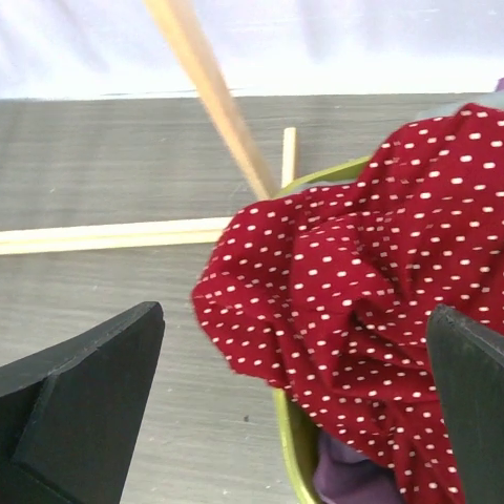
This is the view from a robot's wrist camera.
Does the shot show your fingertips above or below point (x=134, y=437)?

Above.

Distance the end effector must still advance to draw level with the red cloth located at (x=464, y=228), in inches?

3.6 inches.

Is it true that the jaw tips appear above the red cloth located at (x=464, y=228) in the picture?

No.

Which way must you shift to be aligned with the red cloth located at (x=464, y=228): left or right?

Right.

